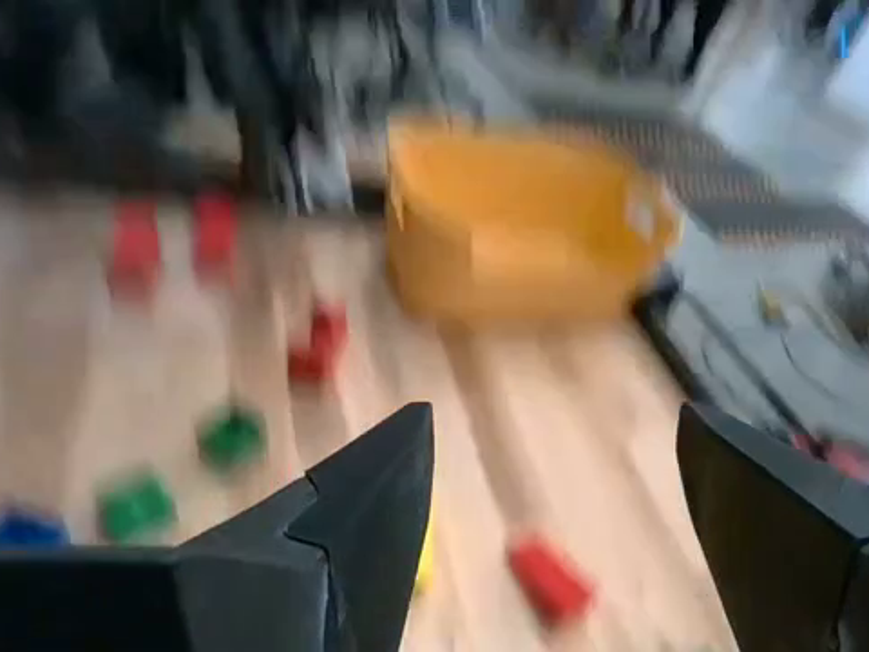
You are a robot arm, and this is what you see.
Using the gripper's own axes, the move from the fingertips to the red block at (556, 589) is 2.5 cm right, 22.4 cm down and 18.8 cm forward.
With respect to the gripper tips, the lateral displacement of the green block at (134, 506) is 21.7 cm left.
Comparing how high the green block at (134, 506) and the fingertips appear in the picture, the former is lower.
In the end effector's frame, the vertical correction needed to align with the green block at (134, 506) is 15.4 cm down.
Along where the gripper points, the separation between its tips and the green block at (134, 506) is 17.6 cm.
